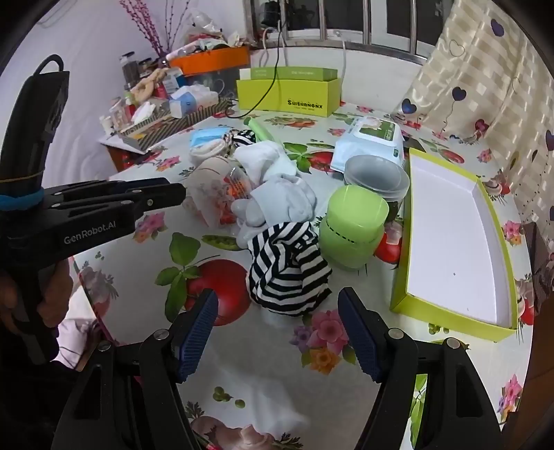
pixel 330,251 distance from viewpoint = 182 mm
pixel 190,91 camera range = 517 mm
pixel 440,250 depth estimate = 191 mm
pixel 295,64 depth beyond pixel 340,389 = 422 mm
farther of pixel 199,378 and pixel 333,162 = Pixel 333,162
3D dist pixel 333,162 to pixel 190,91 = 558 mm
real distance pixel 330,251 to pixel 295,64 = 691 mm
